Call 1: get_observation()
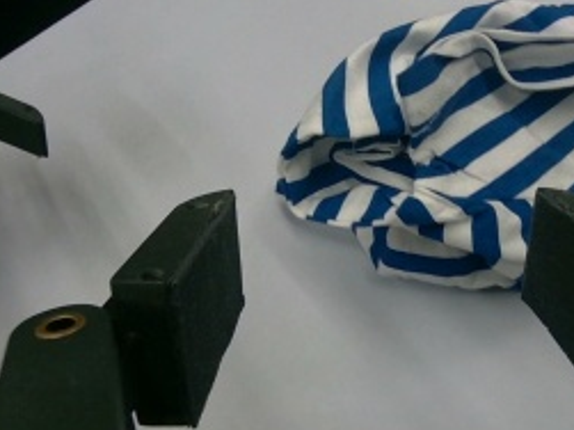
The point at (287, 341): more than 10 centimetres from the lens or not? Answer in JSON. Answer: {"answer": true}
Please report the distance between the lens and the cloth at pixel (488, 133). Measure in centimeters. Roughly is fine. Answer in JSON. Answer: {"answer_cm": 18}
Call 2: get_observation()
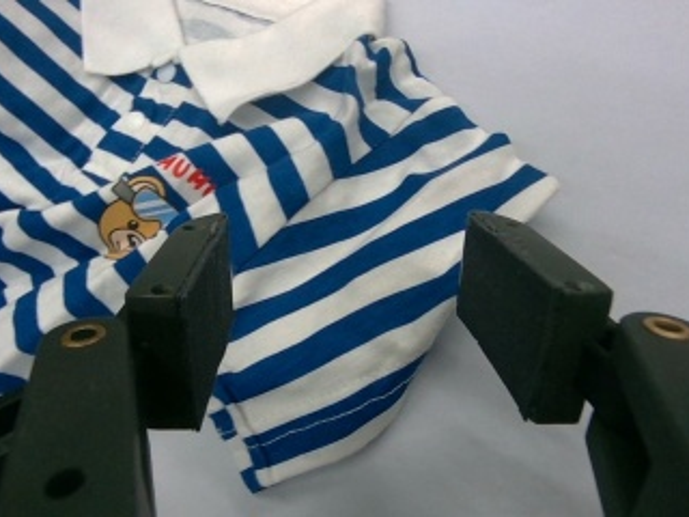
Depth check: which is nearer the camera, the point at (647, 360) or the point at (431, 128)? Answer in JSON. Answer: {"answer": "point at (647, 360)"}
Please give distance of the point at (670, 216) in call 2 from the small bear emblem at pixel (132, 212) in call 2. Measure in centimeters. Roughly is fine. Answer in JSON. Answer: {"answer_cm": 16}
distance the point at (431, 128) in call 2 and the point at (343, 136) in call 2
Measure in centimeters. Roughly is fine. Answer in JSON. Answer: {"answer_cm": 3}
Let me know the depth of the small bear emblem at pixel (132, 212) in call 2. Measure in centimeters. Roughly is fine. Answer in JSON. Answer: {"answer_cm": 15}
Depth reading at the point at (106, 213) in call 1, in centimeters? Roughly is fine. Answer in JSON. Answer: {"answer_cm": 31}
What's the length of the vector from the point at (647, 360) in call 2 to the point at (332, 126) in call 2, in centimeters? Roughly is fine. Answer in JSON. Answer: {"answer_cm": 11}
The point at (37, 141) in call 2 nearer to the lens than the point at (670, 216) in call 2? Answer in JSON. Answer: {"answer": false}
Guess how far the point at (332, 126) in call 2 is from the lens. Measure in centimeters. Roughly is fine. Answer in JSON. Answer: {"answer_cm": 15}
